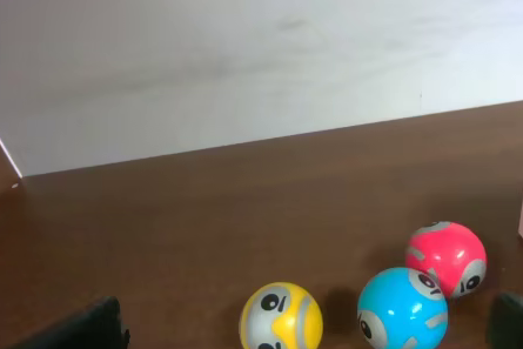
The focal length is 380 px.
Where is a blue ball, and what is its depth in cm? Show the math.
Position in the image: (401, 314)
Opposite edges: (357, 313), (447, 313)
Size in pixels = 447 - 357 = 90 px
Real size ≈ 5.6 cm
Distance from the camera = focal length × real size / size in pixels = 380 × 5.6 / 90 = 23.6 cm
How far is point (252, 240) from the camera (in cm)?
40.5
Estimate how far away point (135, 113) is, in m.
0.625
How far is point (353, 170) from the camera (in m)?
0.498
